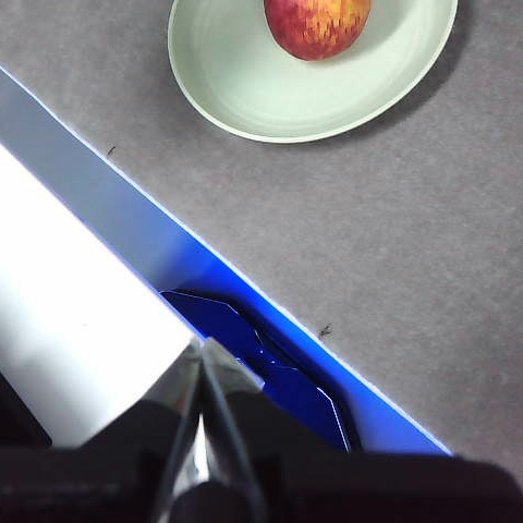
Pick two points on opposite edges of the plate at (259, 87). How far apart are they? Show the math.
Physical size ≈ 17.4 cm
Edges: (173, 71), (427, 71)
Size in pixels = 427 - 173 = 254 px
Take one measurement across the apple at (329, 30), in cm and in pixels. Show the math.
Physical size ≈ 6.0 cm
Edges: (270, 30), (362, 30)
Size in pixels = 362 - 270 = 92 px
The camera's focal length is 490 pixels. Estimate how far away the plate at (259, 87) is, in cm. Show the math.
Distance = focal length · physical size / size in pixels = 490 · 17.4 / 254 = 33.6 cm
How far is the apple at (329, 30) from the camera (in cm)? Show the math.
Distance = focal length · physical size / size in pixels = 490 · 6.0 / 92 = 32.0 cm
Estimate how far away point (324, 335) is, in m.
0.32
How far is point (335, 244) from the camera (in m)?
0.33
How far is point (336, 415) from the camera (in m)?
0.91
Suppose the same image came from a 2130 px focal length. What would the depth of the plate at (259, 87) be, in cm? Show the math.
Distance = focal length · physical size / size in pixels = 2130 · 17.4 / 254 = 145.9 cm
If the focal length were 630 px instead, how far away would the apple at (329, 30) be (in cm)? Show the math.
Distance = focal length · physical size / size in pixels = 630 · 6.0 / 92 = 41.1 cm
